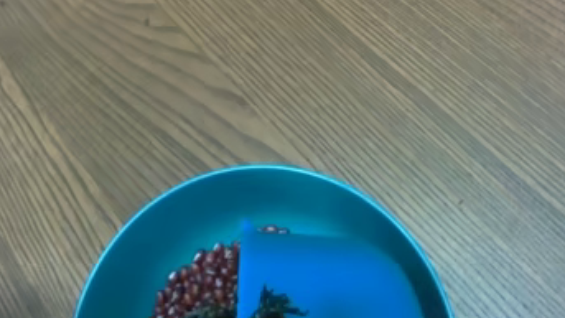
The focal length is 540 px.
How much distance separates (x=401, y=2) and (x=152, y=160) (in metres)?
0.213

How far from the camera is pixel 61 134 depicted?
383mm

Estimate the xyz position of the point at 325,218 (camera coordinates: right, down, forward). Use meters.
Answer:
(0.021, 0.030, 0.275)

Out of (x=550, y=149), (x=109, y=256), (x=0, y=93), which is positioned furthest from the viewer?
(x=0, y=93)

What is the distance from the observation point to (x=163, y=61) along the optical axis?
0.395m

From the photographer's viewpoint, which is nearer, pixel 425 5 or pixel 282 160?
pixel 282 160

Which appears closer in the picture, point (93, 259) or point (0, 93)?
point (93, 259)

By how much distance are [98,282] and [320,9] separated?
25.4 cm

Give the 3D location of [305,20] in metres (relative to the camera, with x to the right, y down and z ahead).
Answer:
(0.017, -0.103, 0.394)

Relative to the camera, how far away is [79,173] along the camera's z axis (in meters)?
0.372

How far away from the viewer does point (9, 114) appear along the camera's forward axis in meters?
0.394

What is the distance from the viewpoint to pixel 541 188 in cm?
33.8

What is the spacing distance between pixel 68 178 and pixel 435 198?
250mm

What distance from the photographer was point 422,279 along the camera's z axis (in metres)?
0.231

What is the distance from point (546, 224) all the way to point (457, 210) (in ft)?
0.169

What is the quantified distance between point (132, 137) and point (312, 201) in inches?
6.64

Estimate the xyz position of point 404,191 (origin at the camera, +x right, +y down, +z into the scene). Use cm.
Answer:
(7.7, 2.0, 34.5)

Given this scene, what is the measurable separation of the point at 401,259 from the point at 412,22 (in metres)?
0.206

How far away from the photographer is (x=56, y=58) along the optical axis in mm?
406

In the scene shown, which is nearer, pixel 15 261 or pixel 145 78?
pixel 15 261

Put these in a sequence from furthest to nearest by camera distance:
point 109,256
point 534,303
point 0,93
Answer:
point 0,93
point 534,303
point 109,256

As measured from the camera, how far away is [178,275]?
0.290m

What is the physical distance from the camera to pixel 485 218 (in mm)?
335
